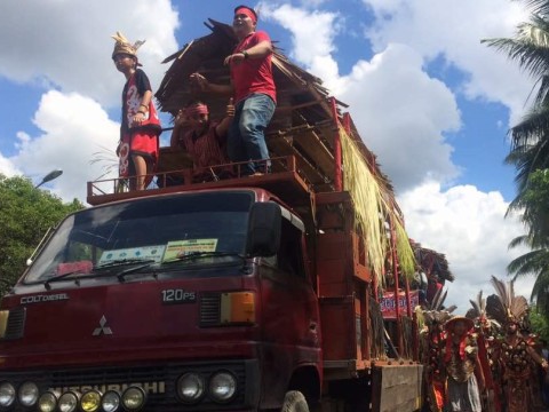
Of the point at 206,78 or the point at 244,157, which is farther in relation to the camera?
the point at 206,78

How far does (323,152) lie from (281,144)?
1.36 ft

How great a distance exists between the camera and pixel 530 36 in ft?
65.8

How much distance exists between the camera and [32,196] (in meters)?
27.3

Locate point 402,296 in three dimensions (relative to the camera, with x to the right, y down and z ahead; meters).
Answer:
(1.56, 1.11, 8.19)

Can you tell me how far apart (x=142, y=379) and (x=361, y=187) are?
3008mm

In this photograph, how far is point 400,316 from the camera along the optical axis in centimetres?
782

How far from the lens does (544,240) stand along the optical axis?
19.8 metres

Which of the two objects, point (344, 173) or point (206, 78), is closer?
point (344, 173)

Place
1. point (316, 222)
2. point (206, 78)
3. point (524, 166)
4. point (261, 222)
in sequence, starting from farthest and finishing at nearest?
point (524, 166) → point (206, 78) → point (316, 222) → point (261, 222)

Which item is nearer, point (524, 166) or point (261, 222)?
point (261, 222)

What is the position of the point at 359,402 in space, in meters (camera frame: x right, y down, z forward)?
(0.77, 1.78, 6.09)

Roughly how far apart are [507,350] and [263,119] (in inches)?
266

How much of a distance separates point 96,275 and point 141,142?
2.52 meters

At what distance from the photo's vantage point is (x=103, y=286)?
13.3 ft

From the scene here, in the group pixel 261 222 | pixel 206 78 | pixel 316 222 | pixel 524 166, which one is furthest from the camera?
pixel 524 166

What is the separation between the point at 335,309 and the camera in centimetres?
540

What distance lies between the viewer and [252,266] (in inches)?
160

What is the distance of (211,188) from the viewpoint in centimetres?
508

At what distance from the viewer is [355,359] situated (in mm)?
5281

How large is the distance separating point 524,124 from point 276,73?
17418 mm

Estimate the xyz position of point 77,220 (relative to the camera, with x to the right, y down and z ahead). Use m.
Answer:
(-1.46, 0.11, 5.00)

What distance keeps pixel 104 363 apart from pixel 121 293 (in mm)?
412
